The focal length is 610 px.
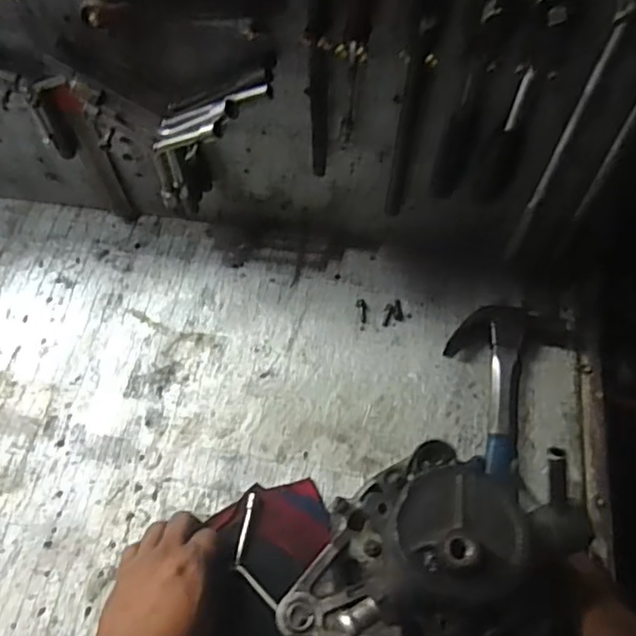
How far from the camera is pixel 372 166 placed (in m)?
0.662

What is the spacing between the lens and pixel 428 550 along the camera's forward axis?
31.0 centimetres

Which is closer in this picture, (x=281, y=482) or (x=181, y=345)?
(x=281, y=482)

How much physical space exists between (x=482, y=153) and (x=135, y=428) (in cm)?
46.8

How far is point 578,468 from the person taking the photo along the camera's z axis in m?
0.641

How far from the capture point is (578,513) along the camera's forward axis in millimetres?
333

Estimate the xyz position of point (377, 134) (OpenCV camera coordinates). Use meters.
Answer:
(0.060, -0.188, 0.622)

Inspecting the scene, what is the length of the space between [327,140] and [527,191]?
8.45 inches

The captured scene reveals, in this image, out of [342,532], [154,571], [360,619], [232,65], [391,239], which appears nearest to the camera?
[360,619]

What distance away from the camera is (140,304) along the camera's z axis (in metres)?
0.754

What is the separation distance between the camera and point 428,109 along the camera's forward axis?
56.8 cm

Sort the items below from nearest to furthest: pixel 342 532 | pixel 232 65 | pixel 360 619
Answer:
pixel 360 619, pixel 342 532, pixel 232 65

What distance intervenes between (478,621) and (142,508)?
1.288ft

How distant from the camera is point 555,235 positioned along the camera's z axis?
26.78 inches

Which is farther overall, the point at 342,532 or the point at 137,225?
the point at 137,225

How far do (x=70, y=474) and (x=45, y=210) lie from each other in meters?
0.394

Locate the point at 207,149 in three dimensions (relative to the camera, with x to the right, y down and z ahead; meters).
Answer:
(-0.128, -0.194, 0.691)

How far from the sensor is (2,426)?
67.5 centimetres

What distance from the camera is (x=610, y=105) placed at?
1.804 ft

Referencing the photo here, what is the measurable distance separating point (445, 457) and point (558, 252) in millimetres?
395

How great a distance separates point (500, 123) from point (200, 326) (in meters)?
0.402

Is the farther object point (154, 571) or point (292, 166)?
point (292, 166)

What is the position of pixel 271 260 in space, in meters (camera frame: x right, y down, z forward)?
(-0.061, -0.074, 0.779)
